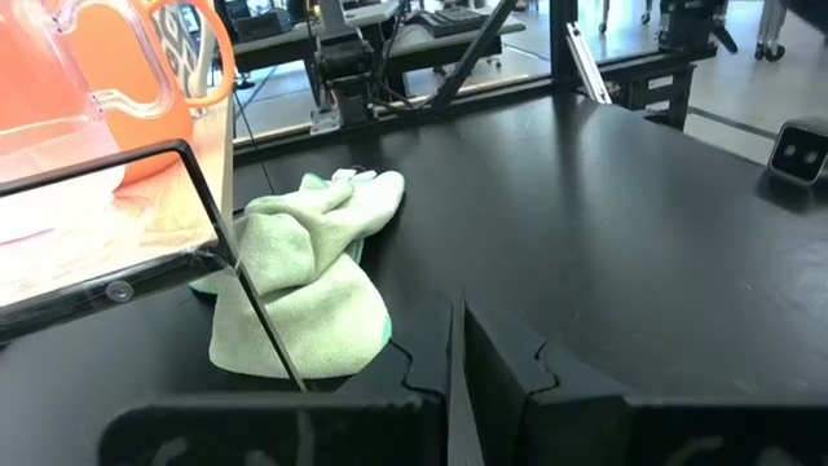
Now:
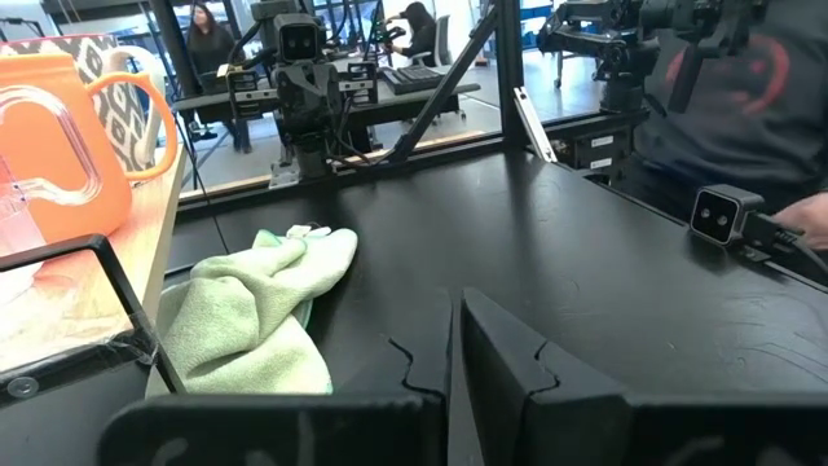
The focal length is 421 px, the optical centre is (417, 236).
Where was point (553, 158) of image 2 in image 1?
[607, 100]
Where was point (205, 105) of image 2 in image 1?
[242, 52]
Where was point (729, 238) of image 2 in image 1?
[816, 178]
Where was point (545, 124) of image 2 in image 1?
[599, 64]
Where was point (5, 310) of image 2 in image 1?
[93, 222]
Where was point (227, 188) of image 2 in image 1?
[271, 134]
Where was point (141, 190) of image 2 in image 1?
[198, 122]
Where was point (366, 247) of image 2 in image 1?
[409, 193]
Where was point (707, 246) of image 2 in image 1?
[788, 186]
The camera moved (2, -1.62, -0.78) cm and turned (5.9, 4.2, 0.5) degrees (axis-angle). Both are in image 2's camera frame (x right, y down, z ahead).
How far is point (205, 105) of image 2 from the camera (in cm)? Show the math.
Same point in image 1: (242, 52)
Lens distortion: small
With the camera's turn undone = (242, 52) rotated by (-5.9, -4.2, -0.5) degrees = (211, 98)
Parallax in y = 98 - 105 = -7 px, too small to triangulate
Depth by eye ≈ 108.5 cm
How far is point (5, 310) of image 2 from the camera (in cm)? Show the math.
Same point in image 1: (93, 222)
Lens distortion: small
With the camera's turn undone = (93, 222) rotated by (-5.9, -4.2, -0.5) degrees = (40, 269)
Parallax in y = 269 - 310 = -41 px
Pixels from centre = 269 - 236 = 33 px
Depth = (focal length · move down - pixels from centre · move ahead) / parallax = (421 · (-1.62) - 33 · (-0.78)) / (-41) = (-682.02 - (-25.74)) / (-41) = -656.28 / (-41) = 16.0 cm
